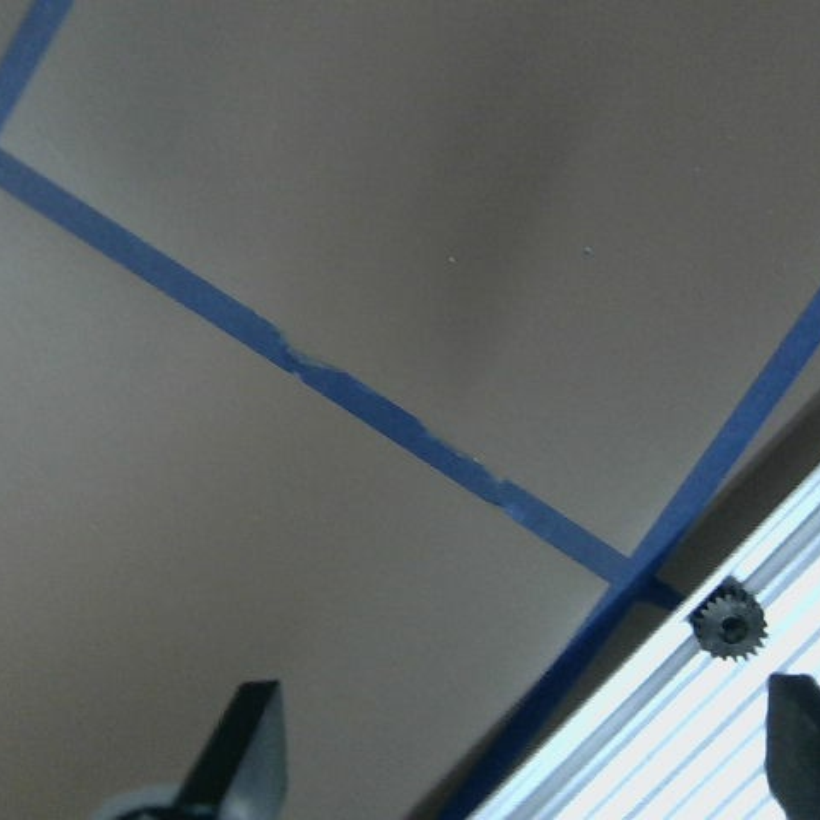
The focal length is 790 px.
Prompt: From fingertips to the toothed gear at (728, 622), what's the distance?
1. 2.0 inches
2. 4.2 inches
3. 0.4 inches
4. 0.9 inches
Response: 2

